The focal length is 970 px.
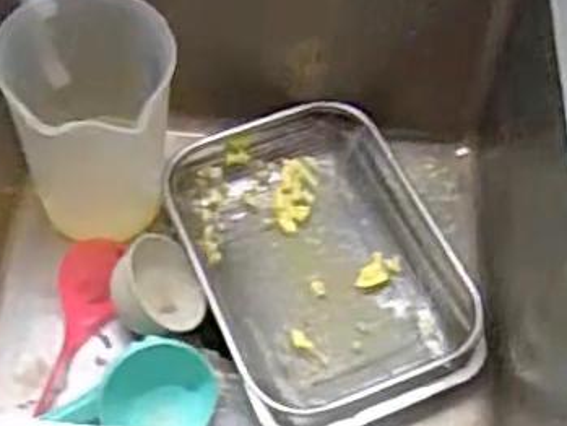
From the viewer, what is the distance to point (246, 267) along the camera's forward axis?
2.967ft

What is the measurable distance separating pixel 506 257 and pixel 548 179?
0.082 meters

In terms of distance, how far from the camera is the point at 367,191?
94.3 cm

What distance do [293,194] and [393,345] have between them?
180 millimetres

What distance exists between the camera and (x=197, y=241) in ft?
2.982

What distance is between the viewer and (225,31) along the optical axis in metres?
0.917

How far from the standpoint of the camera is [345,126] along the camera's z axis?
93.8cm

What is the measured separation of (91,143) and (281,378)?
286mm

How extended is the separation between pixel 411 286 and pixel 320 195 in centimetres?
13.1

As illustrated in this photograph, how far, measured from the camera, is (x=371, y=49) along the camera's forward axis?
91.3cm

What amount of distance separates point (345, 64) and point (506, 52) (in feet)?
0.494

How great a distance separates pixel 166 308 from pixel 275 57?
0.264m

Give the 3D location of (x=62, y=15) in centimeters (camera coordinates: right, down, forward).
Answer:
(-19.2, -17.1, 82.8)

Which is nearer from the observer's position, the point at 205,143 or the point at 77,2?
the point at 77,2

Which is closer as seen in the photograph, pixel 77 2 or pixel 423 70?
pixel 77 2

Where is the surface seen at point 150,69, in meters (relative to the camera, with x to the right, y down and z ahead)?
(-0.117, -0.126, 0.840)

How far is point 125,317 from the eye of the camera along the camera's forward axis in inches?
33.69

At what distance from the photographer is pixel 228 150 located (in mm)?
936

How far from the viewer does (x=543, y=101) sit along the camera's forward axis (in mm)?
906

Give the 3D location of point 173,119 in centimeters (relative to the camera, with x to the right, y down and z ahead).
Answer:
(-10.9, -9.2, 94.5)
